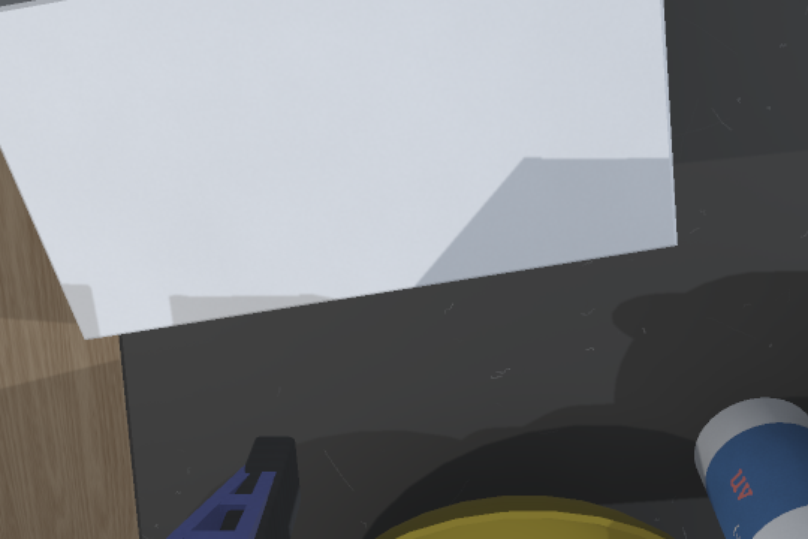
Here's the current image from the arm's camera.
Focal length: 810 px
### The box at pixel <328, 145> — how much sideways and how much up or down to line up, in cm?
Left by 4.4 centimetres; up by 5.6 centimetres

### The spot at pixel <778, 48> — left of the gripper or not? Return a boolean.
False

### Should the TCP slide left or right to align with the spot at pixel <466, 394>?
Left

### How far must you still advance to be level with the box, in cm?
2.4 centimetres

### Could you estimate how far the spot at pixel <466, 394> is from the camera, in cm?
29.3 centimetres

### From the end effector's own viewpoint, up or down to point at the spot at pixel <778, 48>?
Up

